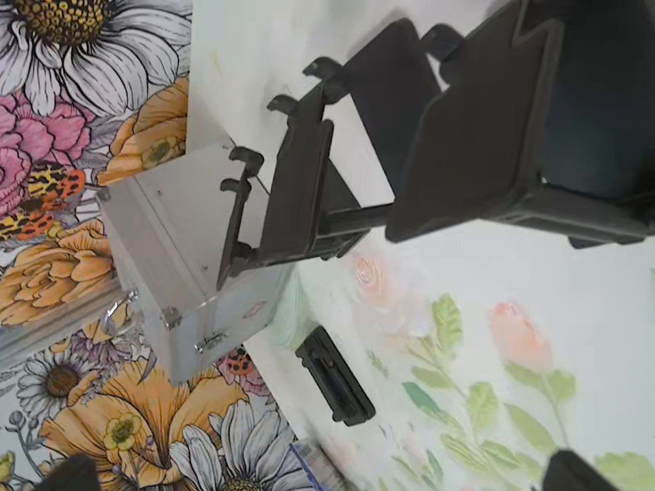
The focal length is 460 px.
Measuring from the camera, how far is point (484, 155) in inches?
5.75

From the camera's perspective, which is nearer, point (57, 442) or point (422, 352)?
point (422, 352)

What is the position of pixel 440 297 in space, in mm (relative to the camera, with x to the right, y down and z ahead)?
(88, 36, 366)

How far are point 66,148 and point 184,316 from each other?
26.7cm

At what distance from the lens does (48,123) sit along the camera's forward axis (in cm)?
49.4

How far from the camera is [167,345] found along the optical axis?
1.599ft

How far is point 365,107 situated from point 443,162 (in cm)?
17.5

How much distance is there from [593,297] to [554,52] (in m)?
0.16

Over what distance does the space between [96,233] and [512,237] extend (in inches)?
26.06

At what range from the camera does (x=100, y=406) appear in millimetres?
848

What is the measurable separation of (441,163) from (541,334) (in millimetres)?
183

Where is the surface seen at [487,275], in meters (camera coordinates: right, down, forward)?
(0.108, 0.018, 0.315)

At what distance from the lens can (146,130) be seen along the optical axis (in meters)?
0.61

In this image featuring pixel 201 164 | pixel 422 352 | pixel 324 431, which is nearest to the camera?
pixel 422 352

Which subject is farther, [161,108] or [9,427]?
[9,427]

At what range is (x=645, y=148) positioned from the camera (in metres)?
0.20

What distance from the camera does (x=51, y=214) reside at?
2.044ft

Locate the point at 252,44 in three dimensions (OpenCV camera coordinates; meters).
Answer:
(-0.070, -0.177, 0.417)

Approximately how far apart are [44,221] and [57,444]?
15.67 inches

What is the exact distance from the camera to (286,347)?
27.84 inches

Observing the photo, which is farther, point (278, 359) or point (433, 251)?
point (278, 359)

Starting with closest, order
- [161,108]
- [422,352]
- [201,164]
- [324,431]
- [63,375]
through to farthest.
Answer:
[422,352] → [201,164] → [161,108] → [324,431] → [63,375]

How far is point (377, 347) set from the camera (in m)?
0.48
